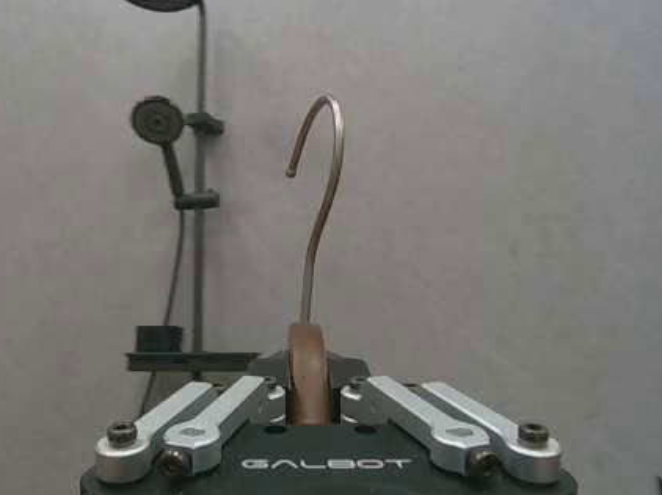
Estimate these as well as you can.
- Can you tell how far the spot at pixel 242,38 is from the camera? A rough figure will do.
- 147 centimetres.
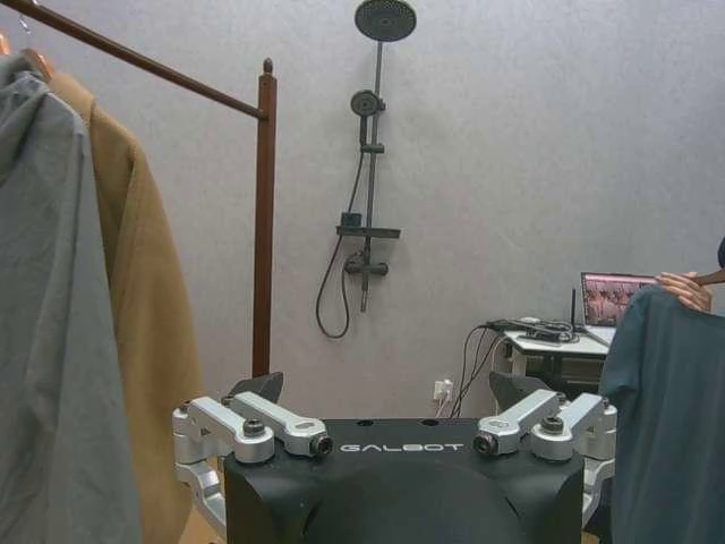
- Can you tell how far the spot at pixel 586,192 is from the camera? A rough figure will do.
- 195 centimetres.
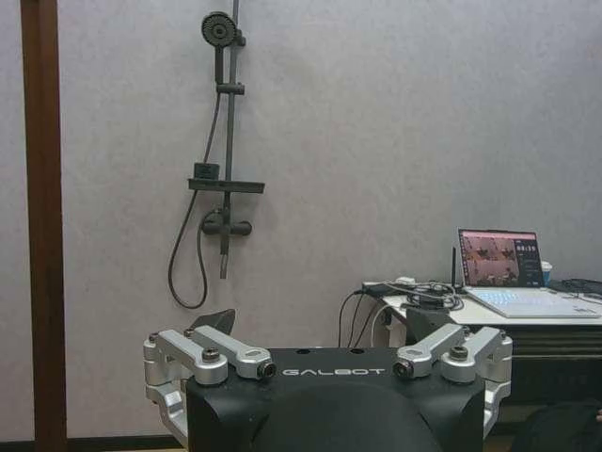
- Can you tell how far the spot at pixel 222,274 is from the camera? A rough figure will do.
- 139 centimetres.
